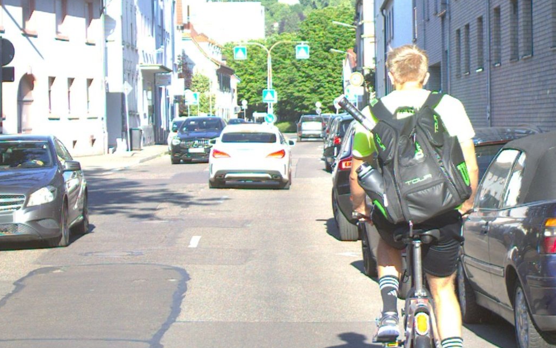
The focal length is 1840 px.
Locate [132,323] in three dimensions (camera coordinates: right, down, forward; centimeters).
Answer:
(-111, 113, 1402)

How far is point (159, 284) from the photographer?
56.4 ft

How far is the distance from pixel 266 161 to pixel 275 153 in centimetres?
28

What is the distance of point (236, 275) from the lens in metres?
18.7

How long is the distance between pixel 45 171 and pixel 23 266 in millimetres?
3398

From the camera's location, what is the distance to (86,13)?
71344 millimetres

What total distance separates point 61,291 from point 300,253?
5.19 meters

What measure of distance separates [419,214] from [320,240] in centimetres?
1611

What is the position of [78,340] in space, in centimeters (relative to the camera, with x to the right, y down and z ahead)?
(-140, 116, 1295)

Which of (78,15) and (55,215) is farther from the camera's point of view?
(78,15)

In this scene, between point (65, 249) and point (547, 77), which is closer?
point (65, 249)

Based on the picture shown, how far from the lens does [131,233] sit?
24.9 metres

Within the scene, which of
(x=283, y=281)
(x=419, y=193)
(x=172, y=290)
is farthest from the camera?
(x=283, y=281)

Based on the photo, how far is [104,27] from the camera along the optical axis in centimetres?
7454

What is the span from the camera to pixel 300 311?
49.2 feet

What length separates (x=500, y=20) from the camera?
4106 cm

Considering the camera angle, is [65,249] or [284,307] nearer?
[284,307]

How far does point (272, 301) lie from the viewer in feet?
51.6

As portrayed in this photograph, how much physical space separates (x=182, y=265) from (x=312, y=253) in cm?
251

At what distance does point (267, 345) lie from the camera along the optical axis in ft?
41.5

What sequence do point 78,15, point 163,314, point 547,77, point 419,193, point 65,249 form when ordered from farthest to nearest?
1. point 78,15
2. point 547,77
3. point 65,249
4. point 163,314
5. point 419,193

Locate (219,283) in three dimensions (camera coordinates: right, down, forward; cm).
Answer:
(-55, 104, 1748)

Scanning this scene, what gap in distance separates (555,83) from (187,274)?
633 inches
